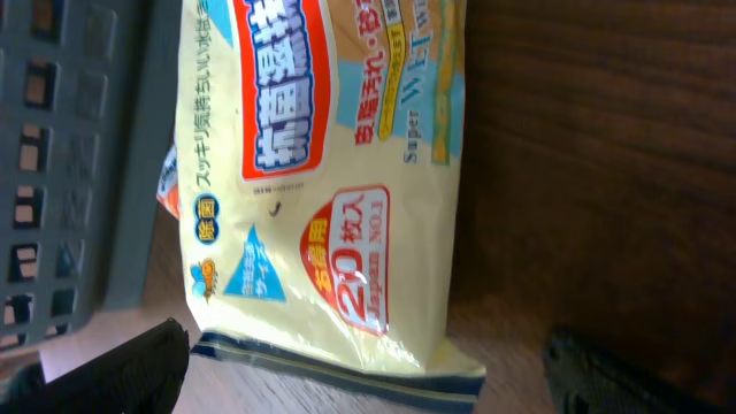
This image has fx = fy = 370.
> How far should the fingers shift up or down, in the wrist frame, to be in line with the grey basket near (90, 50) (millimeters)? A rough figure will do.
up 65 mm
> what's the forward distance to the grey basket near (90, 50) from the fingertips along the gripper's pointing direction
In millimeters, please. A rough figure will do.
approx. 161 mm
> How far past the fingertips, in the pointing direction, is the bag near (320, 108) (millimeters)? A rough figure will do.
approx. 49 mm
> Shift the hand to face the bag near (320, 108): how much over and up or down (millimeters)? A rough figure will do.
left 14 mm, then up 50 mm
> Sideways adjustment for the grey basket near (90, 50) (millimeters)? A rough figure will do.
left 161 mm
